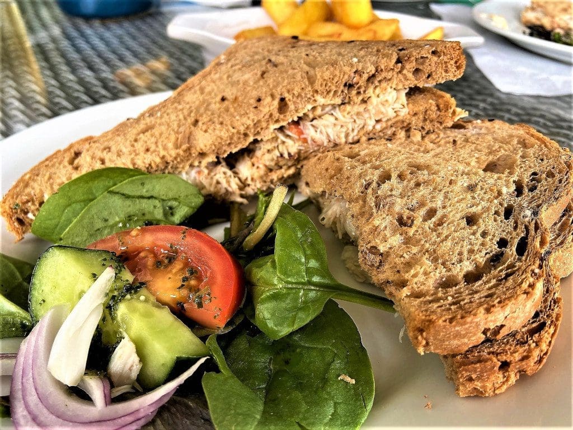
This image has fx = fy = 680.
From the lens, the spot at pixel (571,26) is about 15.7 inches away.
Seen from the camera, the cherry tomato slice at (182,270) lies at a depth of 8.7 inches.
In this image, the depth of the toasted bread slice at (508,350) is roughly 8.1 inches.
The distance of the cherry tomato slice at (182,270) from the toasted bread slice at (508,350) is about 4.1 inches.
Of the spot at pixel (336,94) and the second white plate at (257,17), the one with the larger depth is the second white plate at (257,17).
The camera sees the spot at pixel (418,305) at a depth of 8.2 inches.
